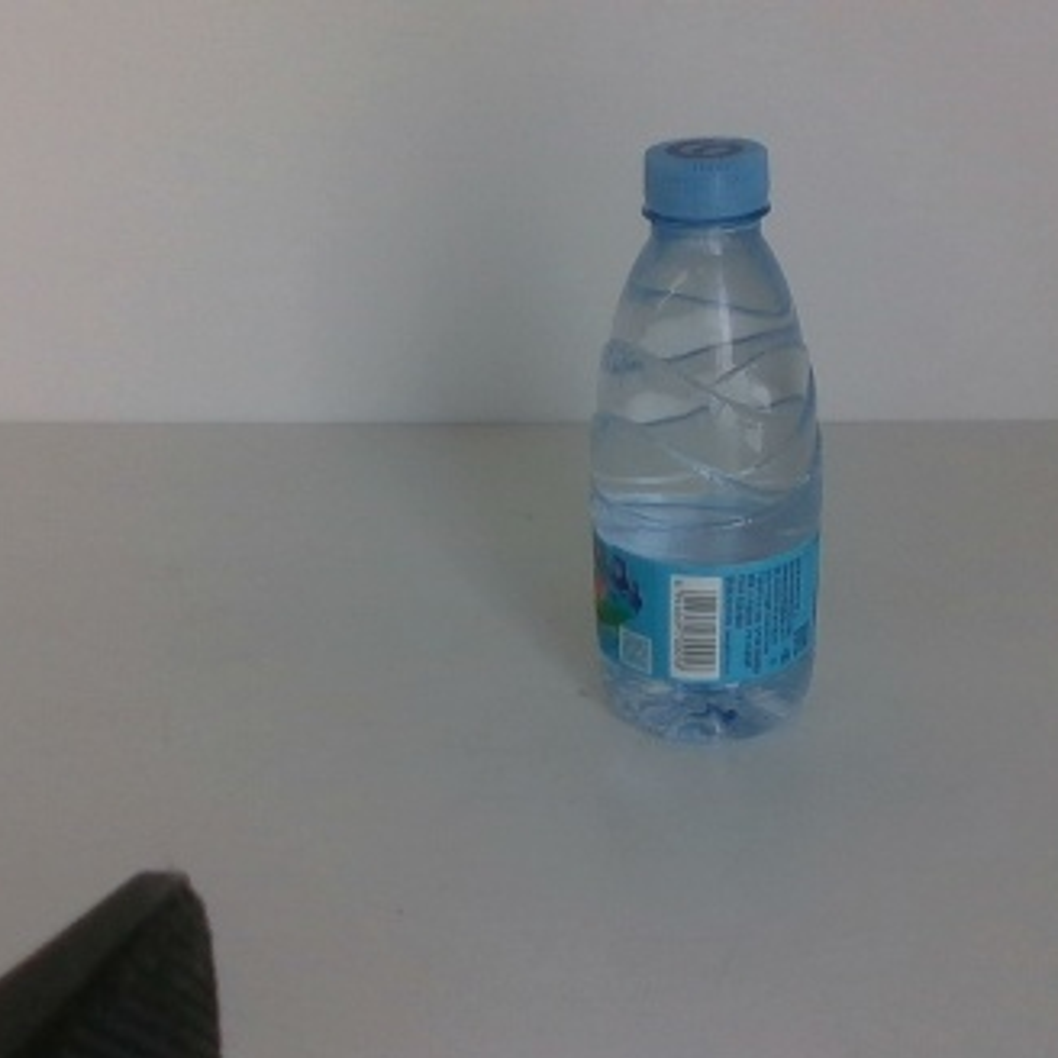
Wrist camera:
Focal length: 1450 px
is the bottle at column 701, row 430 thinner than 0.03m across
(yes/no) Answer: No
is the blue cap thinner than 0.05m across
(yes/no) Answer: Yes
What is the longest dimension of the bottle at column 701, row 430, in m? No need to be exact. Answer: 0.16m
